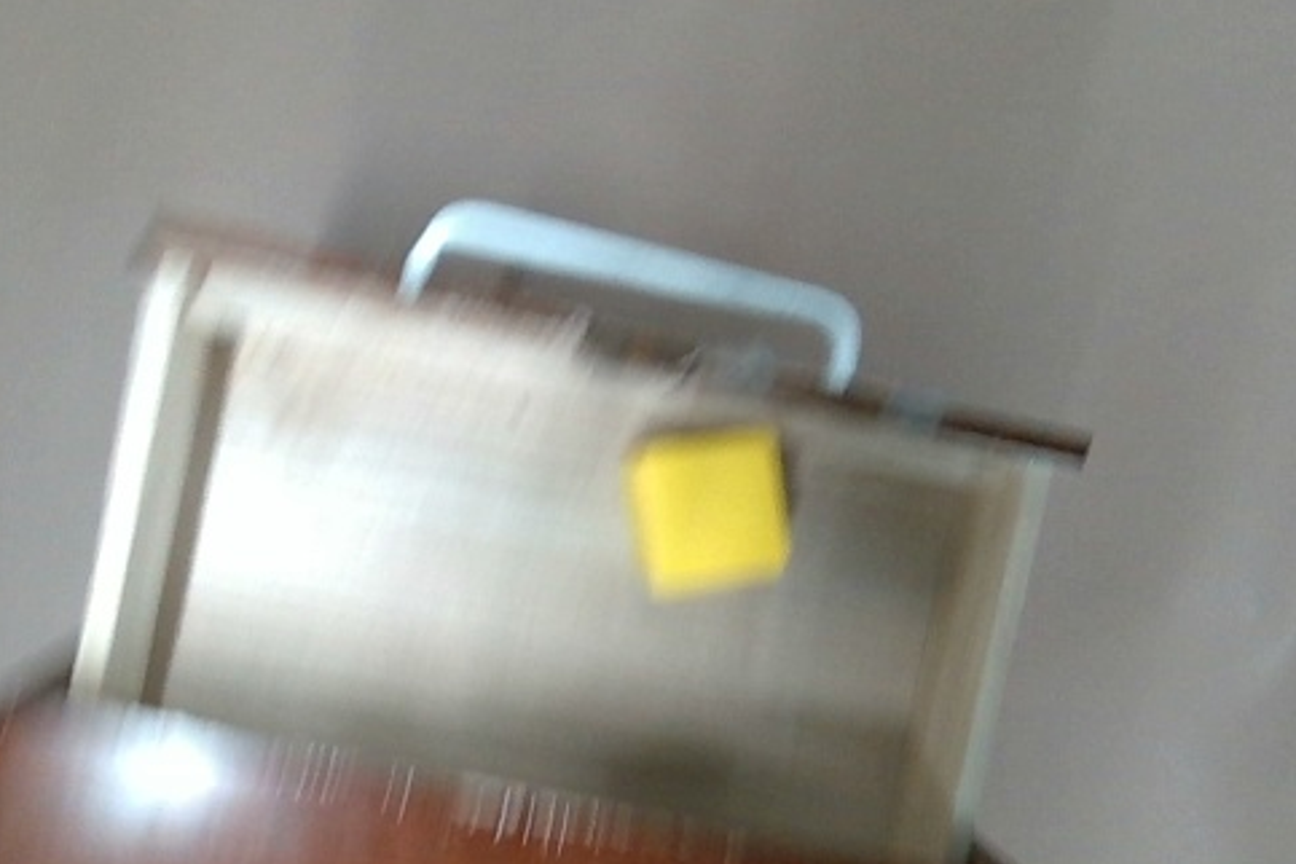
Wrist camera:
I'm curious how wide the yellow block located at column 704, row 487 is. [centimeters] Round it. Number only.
6
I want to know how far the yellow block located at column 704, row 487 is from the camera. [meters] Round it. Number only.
0.39
